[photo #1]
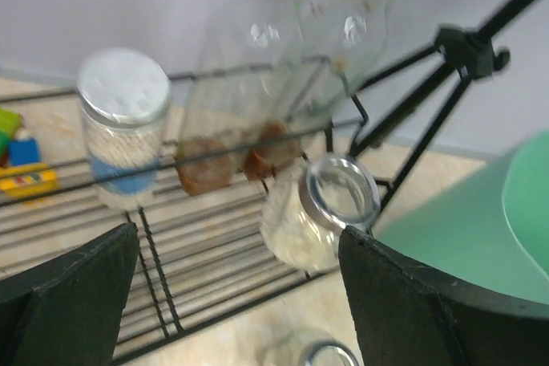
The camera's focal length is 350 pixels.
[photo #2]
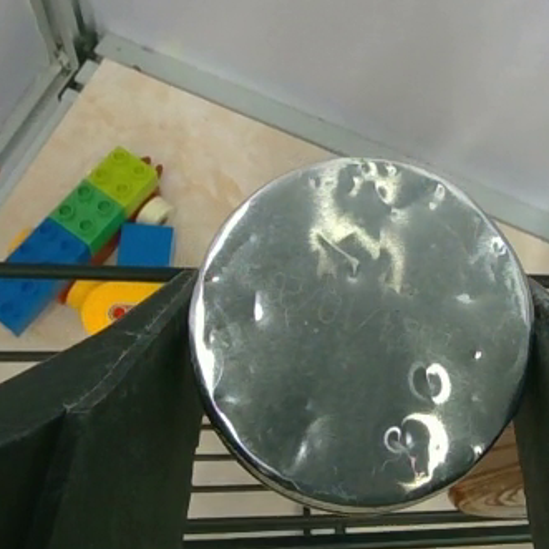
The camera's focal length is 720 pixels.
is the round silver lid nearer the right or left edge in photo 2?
right
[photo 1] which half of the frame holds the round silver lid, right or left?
left
